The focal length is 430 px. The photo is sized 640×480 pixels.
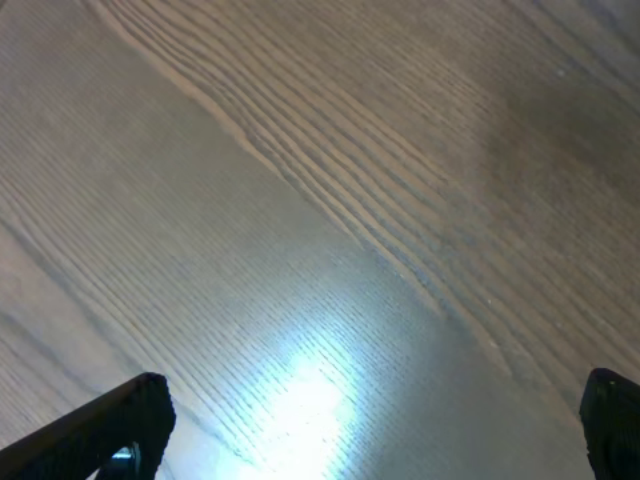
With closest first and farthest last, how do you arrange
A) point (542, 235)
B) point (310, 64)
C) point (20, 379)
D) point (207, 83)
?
point (542, 235)
point (310, 64)
point (207, 83)
point (20, 379)

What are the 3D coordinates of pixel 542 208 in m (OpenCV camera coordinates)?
(0.155, -0.022, 0.288)

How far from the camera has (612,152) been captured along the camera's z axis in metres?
0.276

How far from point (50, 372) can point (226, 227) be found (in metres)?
0.200

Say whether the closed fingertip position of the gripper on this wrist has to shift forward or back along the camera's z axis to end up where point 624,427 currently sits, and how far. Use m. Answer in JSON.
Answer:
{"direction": "back", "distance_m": 0.020}

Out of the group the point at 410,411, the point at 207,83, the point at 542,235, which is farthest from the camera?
the point at 207,83

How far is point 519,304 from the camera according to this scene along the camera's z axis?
0.954 feet

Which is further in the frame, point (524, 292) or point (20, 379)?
point (20, 379)

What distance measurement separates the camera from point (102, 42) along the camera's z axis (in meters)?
0.381

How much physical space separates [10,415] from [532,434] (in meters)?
0.427

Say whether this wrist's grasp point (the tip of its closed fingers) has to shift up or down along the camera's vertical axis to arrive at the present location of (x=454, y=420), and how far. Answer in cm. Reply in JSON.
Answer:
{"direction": "down", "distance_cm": 9.6}

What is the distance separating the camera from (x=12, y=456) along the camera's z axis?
0.214 ft

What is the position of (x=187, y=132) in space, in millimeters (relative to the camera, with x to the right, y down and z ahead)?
(-105, -86, 359)

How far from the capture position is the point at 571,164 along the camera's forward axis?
28.3 centimetres

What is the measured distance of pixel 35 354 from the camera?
0.392m

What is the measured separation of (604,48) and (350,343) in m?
0.275

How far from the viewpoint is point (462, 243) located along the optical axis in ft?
0.989

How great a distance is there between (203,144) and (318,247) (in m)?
0.125

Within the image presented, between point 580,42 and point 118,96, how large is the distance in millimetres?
360

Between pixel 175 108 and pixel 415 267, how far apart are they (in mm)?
230

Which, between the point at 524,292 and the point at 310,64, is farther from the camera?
the point at 310,64

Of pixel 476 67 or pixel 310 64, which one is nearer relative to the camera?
pixel 476 67

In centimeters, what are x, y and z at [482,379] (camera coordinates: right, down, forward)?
(11.5, 9.9, 29.7)

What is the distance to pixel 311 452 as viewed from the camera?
32.8 cm

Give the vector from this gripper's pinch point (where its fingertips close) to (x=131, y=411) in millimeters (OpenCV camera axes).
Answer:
(-45, -1, -9)

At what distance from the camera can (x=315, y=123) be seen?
331 millimetres

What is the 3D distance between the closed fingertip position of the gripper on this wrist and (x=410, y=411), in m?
0.240
